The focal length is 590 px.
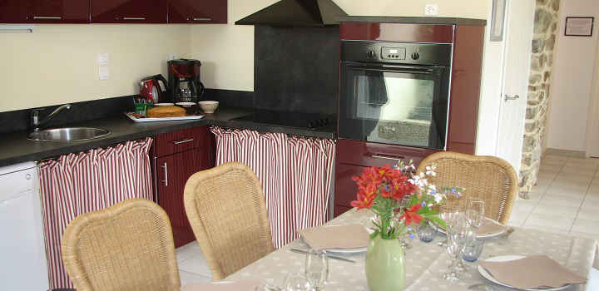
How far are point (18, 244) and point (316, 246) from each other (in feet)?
5.11

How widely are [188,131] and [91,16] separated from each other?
89cm

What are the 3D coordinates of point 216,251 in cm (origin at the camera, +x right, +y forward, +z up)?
(-29, 207, -37)

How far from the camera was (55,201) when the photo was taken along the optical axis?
2.96 meters

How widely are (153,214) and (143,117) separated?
1990 mm

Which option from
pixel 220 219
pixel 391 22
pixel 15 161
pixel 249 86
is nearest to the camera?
pixel 220 219

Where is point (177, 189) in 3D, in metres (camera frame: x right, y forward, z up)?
(-0.76, 3.69, -0.27)

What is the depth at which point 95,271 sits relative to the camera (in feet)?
5.34

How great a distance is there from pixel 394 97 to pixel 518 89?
180 cm

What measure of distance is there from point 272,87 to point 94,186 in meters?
1.56

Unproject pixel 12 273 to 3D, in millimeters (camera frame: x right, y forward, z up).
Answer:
(-1325, 2717, -593)

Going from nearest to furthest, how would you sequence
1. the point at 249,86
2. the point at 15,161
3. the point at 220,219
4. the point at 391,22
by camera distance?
1. the point at 220,219
2. the point at 15,161
3. the point at 391,22
4. the point at 249,86

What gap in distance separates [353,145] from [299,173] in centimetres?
40

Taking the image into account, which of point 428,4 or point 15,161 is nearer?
point 15,161

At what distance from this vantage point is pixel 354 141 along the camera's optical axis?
347 cm

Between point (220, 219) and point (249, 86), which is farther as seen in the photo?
point (249, 86)

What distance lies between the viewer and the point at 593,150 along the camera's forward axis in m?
6.77

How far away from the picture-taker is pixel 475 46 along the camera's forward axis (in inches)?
127

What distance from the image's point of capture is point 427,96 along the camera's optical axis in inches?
127

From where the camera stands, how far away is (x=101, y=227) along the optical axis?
1684 millimetres

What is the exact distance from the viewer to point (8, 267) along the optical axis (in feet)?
8.86

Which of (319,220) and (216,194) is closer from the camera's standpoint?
(216,194)

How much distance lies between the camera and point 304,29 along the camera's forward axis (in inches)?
159
